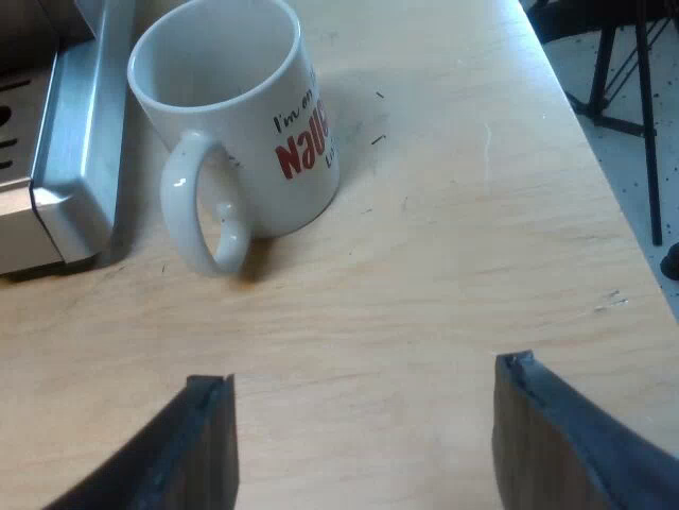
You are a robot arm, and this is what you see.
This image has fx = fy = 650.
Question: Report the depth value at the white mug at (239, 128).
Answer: The range from the camera to the white mug at (239, 128) is 28.5cm.

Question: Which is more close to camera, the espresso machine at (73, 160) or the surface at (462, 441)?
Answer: Depth-wise, of the espresso machine at (73, 160) and the surface at (462, 441), the nearer is the surface at (462, 441).

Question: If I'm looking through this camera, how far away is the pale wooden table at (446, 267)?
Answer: The pale wooden table at (446, 267) appears at a camera distance of 32.2cm.

